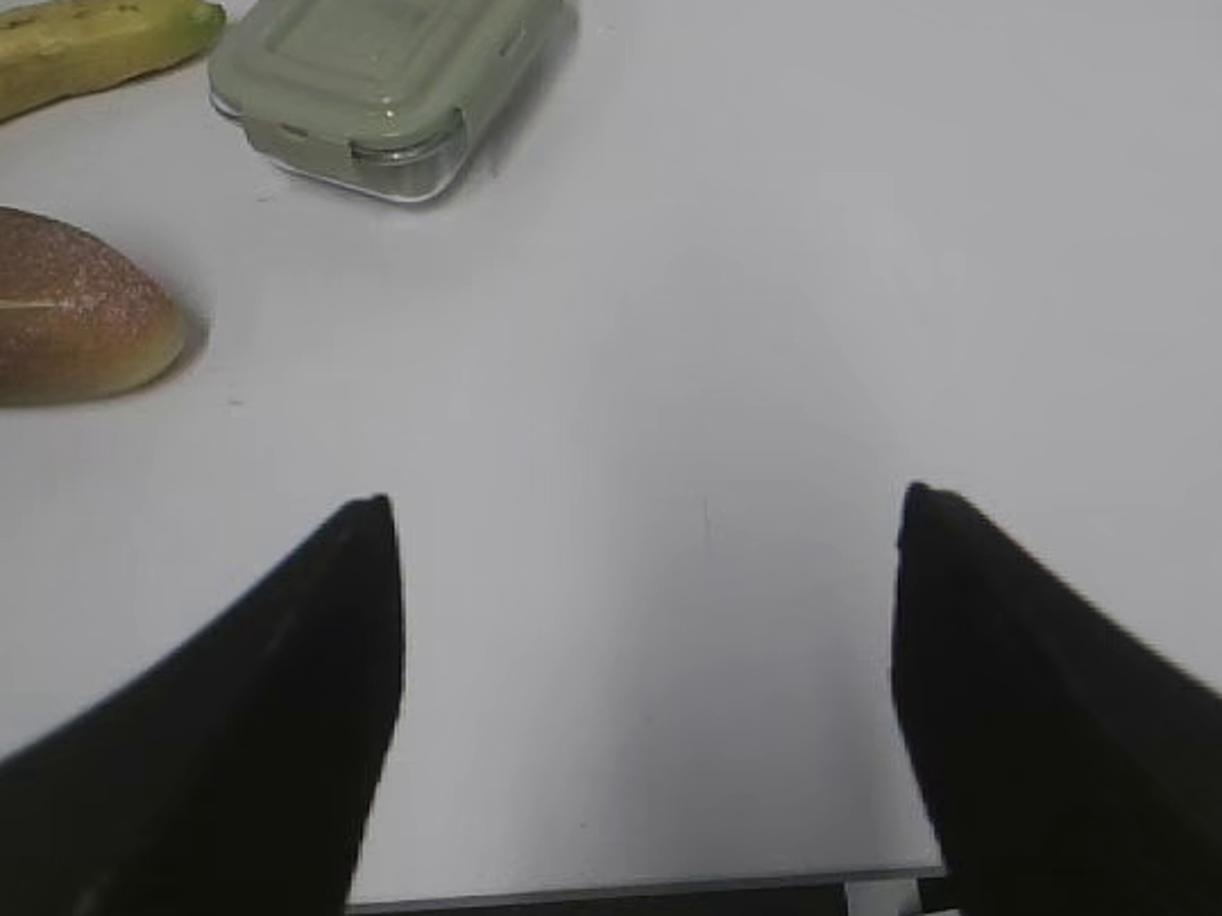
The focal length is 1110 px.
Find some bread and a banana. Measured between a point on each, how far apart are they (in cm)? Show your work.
Bread: at (41, 304), depth ≈ 36.2 cm
Banana: at (53, 55), depth ≈ 47.1 cm
Offset in the image plane ≈ 12.2 cm
Depth offset = 47.1 − 36.2 = 10.9 cm
Straight-line distance = √(offset in the image plane² + depth offset²) = √(12.2² + 10.9²) = 16.4 cm
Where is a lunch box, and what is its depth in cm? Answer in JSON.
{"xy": [393, 44], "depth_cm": 42.1}
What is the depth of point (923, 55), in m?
0.49
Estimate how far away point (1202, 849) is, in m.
0.06
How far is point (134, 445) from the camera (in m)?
0.39
